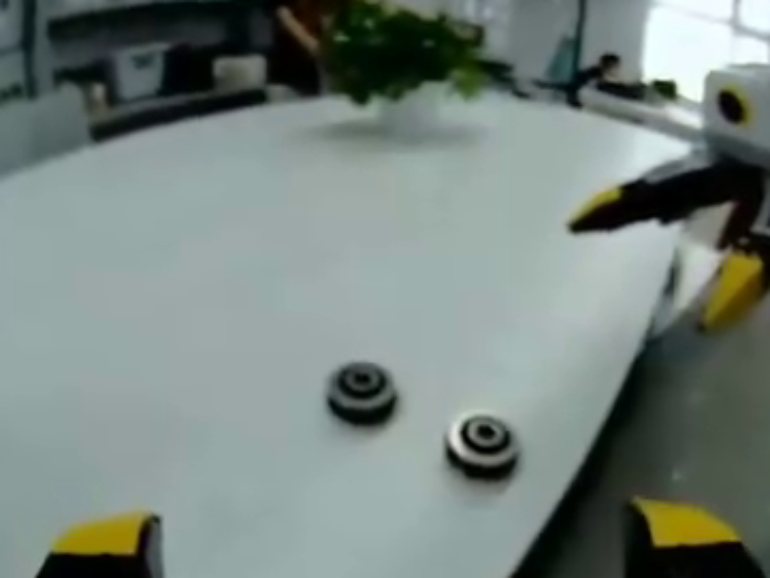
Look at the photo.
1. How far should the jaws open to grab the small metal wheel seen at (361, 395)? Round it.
~4 cm
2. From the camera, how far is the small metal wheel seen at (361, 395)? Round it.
~27 cm
